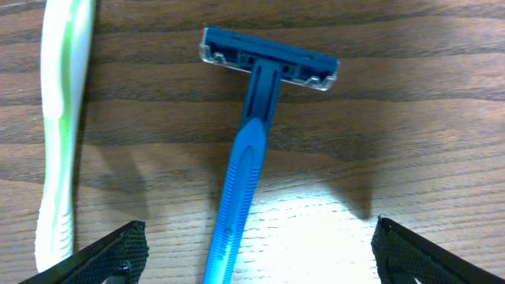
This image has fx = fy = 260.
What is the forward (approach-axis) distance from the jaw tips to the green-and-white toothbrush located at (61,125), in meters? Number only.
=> 0.007
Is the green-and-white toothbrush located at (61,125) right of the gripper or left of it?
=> left
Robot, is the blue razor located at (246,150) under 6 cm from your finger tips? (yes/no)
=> yes
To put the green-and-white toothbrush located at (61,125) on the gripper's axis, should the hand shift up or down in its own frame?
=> up
